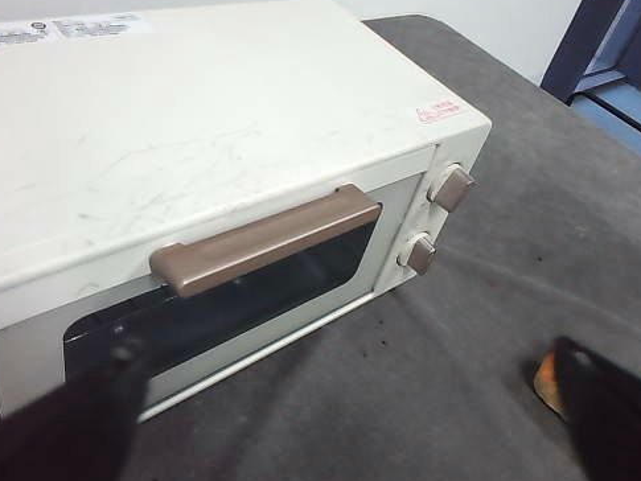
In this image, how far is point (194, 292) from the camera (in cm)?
29.1

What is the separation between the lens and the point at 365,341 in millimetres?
532

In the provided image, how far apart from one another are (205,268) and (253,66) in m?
0.181

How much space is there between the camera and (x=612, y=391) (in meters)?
0.093

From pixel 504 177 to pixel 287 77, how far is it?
45.3 cm

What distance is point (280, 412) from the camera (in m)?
0.464

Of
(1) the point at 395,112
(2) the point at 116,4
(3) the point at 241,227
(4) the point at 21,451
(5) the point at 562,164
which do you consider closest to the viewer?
(4) the point at 21,451

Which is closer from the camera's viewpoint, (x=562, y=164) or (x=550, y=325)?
(x=550, y=325)

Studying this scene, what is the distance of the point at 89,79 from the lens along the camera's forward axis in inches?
13.99

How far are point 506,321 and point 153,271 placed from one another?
39.9 cm

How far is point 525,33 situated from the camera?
1444 mm

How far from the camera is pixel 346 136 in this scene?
38.1 cm

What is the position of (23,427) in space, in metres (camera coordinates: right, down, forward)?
(-0.042, 0.027, 0.090)

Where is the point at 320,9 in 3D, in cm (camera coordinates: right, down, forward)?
(0.0, -19.8, 50.8)

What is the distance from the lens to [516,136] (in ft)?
2.843

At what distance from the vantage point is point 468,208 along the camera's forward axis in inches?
28.03

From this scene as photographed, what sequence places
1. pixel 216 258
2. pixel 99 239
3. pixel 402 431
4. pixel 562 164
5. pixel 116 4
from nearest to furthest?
pixel 99 239 → pixel 216 258 → pixel 402 431 → pixel 116 4 → pixel 562 164

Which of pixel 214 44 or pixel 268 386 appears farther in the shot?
pixel 268 386

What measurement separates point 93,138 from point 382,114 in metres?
0.188

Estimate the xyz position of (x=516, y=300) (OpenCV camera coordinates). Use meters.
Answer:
(0.202, 0.062, 0.615)

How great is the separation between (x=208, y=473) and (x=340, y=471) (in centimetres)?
9.3

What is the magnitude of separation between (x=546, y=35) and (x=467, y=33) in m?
0.369

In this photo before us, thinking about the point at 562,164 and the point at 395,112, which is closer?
the point at 395,112
